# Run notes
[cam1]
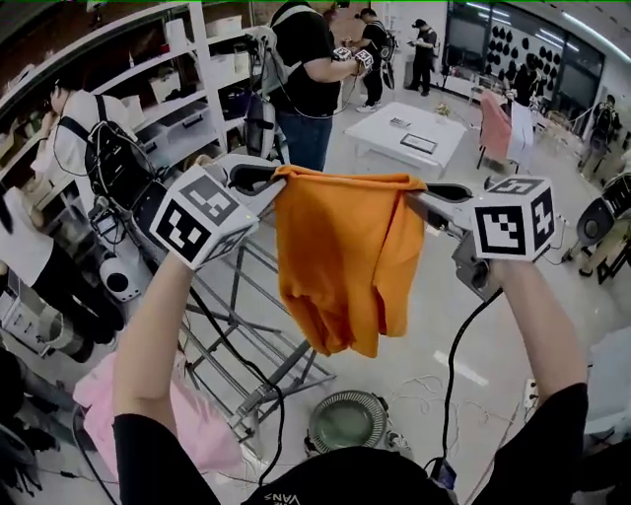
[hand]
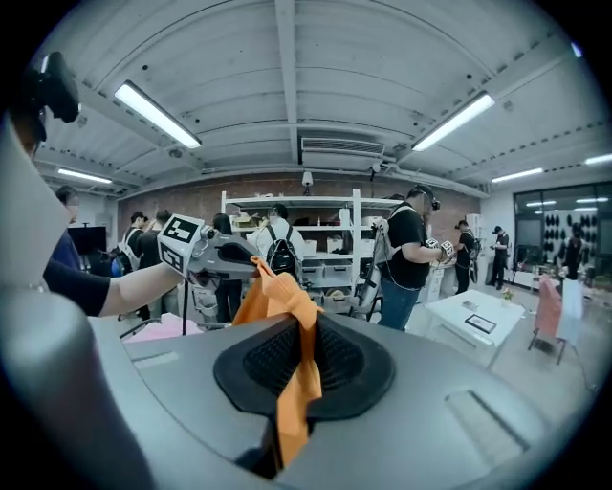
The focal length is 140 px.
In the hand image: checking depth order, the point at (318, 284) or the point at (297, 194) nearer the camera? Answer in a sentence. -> The point at (318, 284) is nearer the lens.
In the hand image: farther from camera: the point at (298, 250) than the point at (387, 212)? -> nope
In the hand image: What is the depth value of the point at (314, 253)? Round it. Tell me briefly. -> Depth: 2.0 m.
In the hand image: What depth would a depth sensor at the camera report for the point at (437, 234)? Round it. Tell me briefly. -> Looks like 2.7 m.
